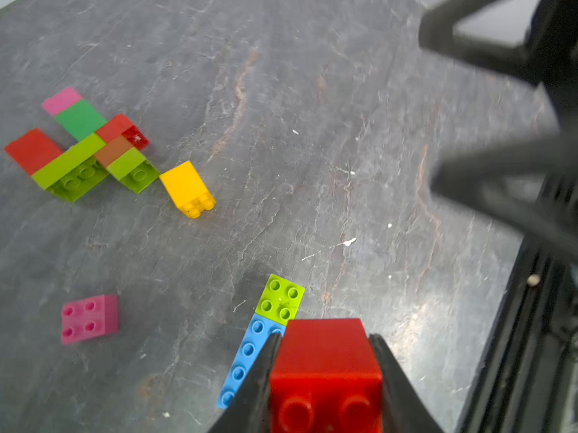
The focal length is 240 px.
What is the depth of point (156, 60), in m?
0.319
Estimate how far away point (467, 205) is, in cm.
8.7
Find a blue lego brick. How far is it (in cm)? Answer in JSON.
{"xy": [261, 327], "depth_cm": 19.5}
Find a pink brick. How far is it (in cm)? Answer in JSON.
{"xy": [90, 316], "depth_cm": 21.3}
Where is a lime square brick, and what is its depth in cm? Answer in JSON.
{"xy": [281, 298], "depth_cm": 20.3}
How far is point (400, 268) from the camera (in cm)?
28.6
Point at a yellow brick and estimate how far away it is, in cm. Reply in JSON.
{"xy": [184, 185], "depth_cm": 24.5}
